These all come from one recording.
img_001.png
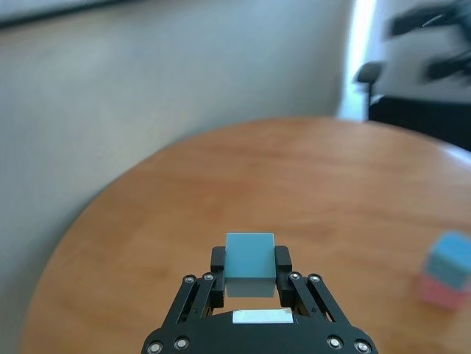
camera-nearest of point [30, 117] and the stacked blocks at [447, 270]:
The stacked blocks at [447, 270]
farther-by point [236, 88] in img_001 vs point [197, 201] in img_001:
26.6 cm
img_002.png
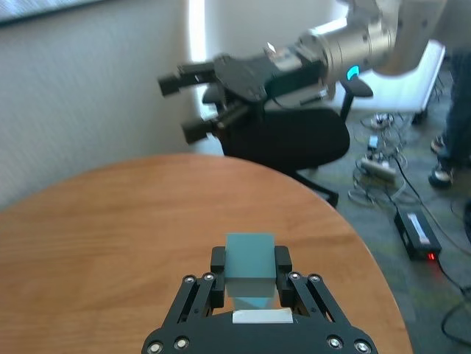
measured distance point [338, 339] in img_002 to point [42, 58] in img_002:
66.0 cm
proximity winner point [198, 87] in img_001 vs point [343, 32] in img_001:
Point [198, 87] in img_001
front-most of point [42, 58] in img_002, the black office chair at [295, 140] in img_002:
Point [42, 58] in img_002
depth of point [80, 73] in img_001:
39.5 cm
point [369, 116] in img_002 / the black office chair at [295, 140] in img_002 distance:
129.9 cm
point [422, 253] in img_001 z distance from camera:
29.9 cm
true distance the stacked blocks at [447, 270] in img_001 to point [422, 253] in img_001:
7.4 cm
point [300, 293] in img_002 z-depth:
13.2 cm
